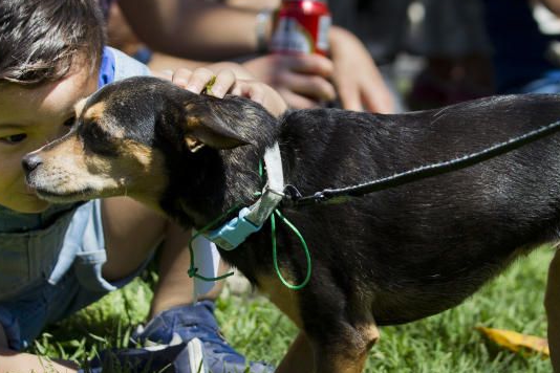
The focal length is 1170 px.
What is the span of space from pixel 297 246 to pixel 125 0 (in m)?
2.15

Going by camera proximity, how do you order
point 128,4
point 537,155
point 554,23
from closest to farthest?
point 537,155
point 128,4
point 554,23

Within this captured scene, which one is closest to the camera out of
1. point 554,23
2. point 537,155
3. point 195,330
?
point 537,155

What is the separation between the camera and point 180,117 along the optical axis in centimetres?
291

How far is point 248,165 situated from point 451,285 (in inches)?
24.4

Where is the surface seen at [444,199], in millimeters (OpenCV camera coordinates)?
(414, 33, 2963)

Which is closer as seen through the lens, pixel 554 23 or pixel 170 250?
pixel 170 250

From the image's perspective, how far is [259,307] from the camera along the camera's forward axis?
173 inches

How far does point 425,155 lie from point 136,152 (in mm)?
736

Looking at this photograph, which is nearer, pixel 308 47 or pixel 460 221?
pixel 460 221

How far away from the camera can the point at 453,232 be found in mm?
2975

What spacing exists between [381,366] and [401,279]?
969 millimetres

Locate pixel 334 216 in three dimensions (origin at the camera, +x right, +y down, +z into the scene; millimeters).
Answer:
(137, 76, 2965)

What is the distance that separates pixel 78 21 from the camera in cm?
307

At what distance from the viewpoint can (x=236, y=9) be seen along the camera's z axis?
15.7 ft

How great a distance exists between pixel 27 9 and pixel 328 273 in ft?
3.32

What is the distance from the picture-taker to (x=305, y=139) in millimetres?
3052

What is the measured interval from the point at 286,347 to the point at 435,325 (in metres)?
0.59

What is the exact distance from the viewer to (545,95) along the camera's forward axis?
3.03m

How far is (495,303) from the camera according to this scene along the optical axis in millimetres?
4652

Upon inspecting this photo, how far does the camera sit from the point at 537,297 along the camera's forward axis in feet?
15.8

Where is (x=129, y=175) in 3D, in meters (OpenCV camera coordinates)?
(-0.39, -0.03, 3.05)

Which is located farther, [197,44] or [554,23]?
[554,23]
